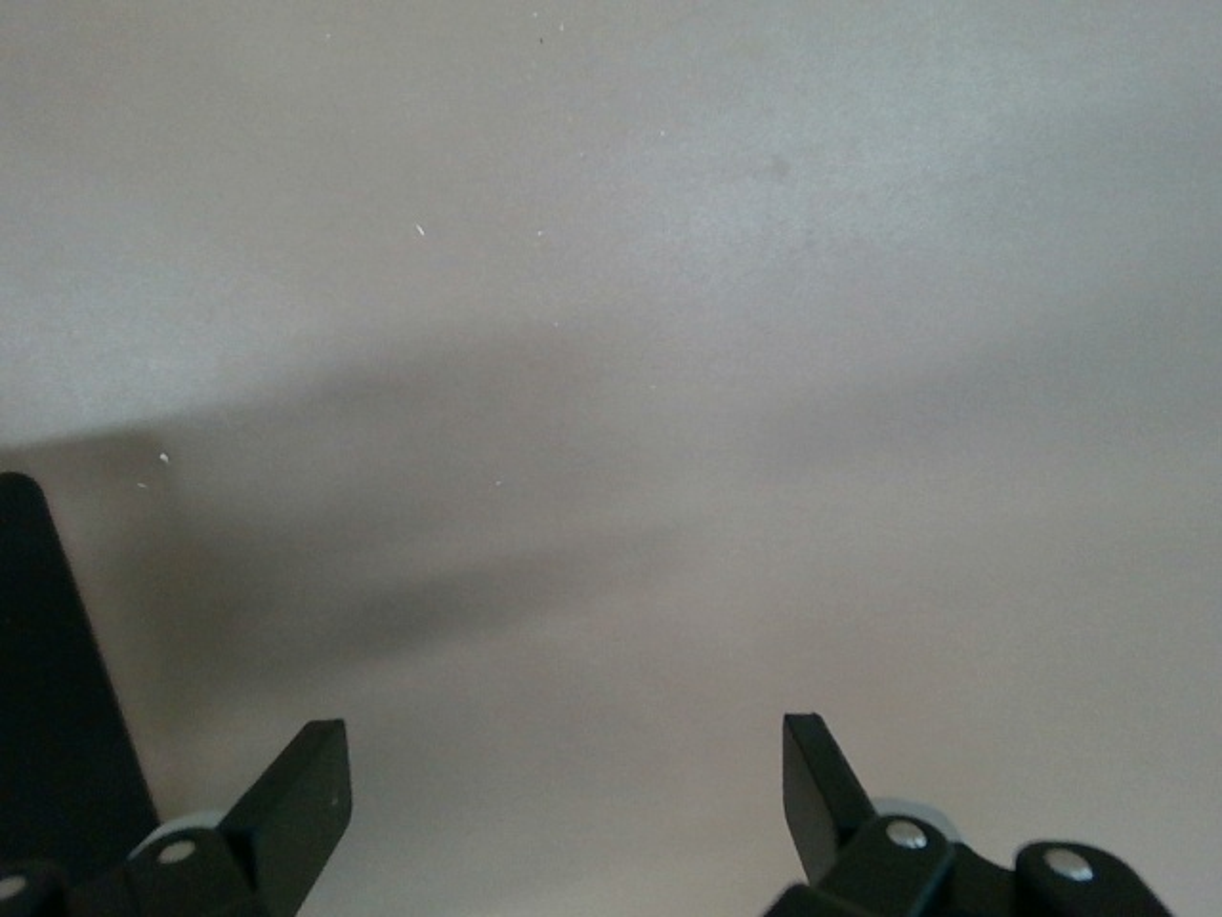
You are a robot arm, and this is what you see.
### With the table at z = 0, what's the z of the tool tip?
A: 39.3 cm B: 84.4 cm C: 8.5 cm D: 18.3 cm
D

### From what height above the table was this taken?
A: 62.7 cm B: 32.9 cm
B

